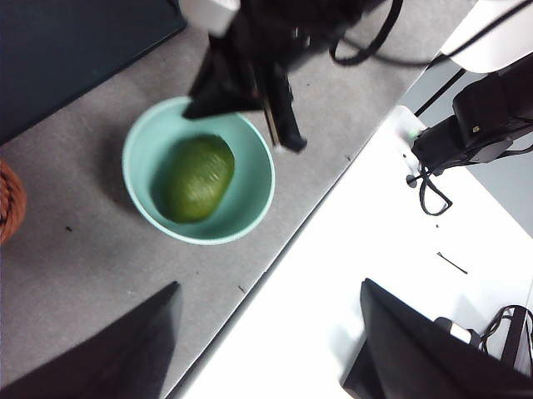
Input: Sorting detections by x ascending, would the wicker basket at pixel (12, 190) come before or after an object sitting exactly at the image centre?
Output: Before
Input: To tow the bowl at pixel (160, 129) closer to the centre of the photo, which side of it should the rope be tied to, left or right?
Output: Right
